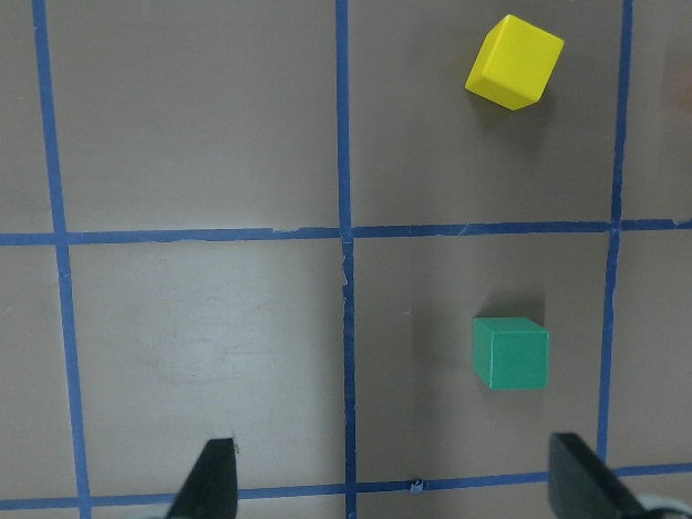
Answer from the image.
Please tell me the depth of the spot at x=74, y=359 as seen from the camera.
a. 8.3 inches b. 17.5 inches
b
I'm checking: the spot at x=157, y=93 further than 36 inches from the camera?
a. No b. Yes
a
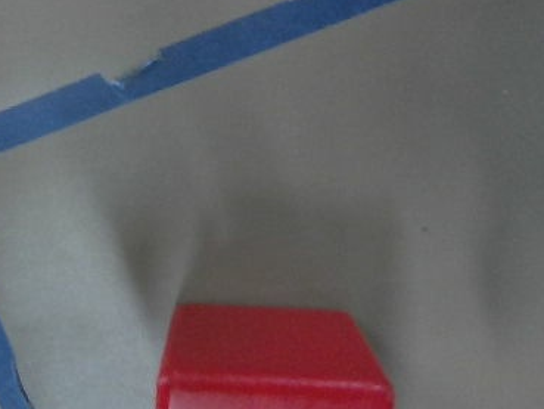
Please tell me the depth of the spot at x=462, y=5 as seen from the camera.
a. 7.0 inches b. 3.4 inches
a
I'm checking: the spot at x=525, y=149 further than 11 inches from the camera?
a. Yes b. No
b
